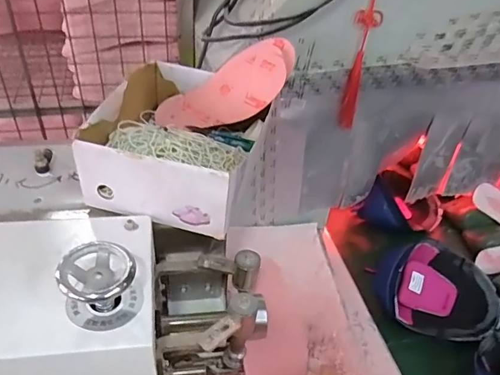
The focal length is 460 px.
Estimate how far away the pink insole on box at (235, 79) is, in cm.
61.3
